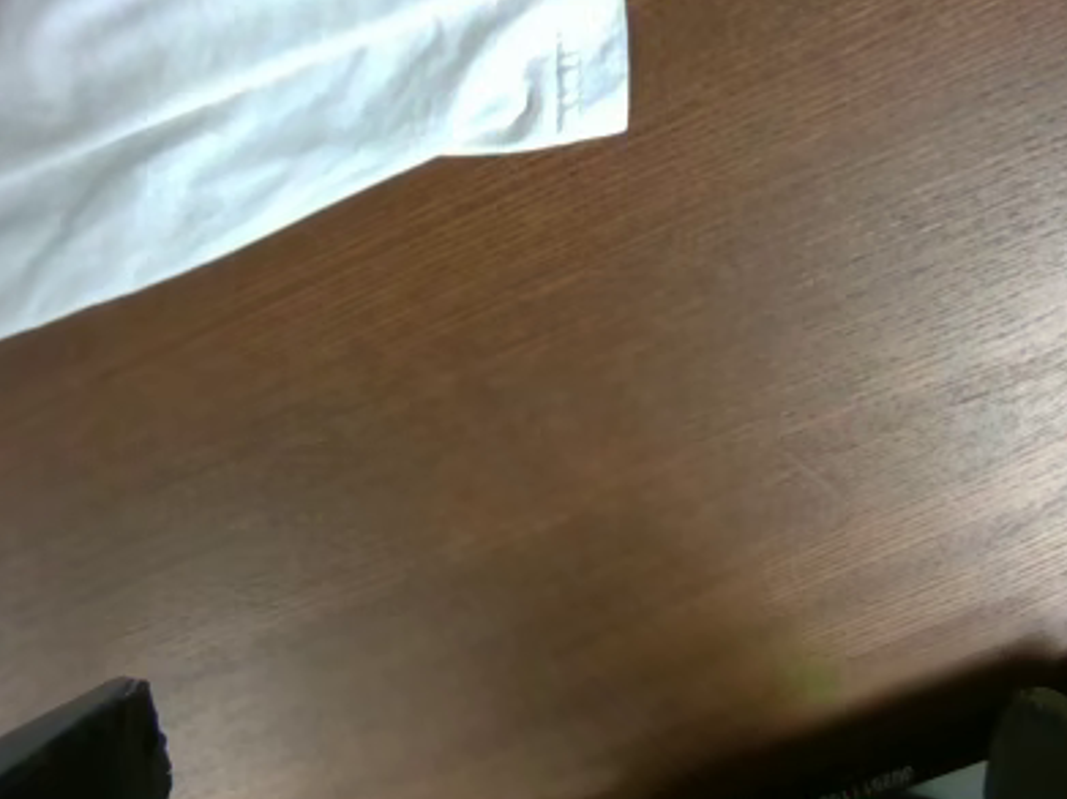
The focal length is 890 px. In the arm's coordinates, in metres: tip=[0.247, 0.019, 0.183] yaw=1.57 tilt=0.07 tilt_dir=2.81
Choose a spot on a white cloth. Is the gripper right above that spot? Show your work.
White cloth: at (47, 104)
Spot straight below the gripper: (566, 295)
Offset right in the image ≈ -0.149 m
Offset up in the image ≈ 0.056 m
Image right, in the arm's axes = (cos(yaw), sin(yaw)) = (cos(1.57), sin(1.57)) = (0.001, 1.000)
Image up, in the arm's axes = (-sin(yaw), cos(yaw)) = (-1.000, 0.001)
Move = offset right × image right + offset up × image up = -0.149 × (0.001, 1.000) + 0.056 × (-1.000, 0.001) = (-0.056, -0.149) m
Goal = tip + move = (0.247, 0.019) + (-0.056, -0.149) = (0.191, -0.130) m
Length of the move = √((-0.056)² + (-0.149)²) = 0.159 m
Lined up (within 0.02 m)? 0.159 ≥ 0.02, so no
